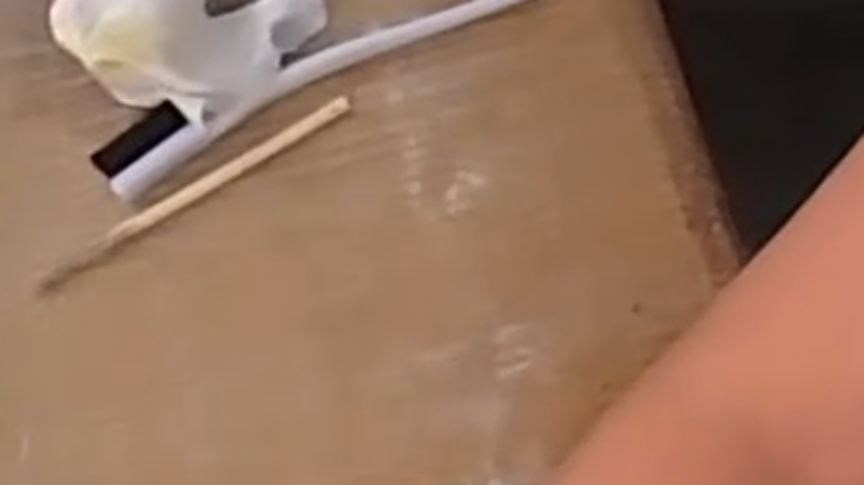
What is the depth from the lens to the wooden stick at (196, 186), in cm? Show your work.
Edge pixels: (37, 287), (350, 100)
Real size across the view ≈ 12.8 cm
Size in the image = √((350 - 37)² + (287 - 100)²) = 365 px
Focal length ≈ 1410 px
Depth = focal length · real size / size in the image = 1410 · 12.8 / 365 = 49.4 cm
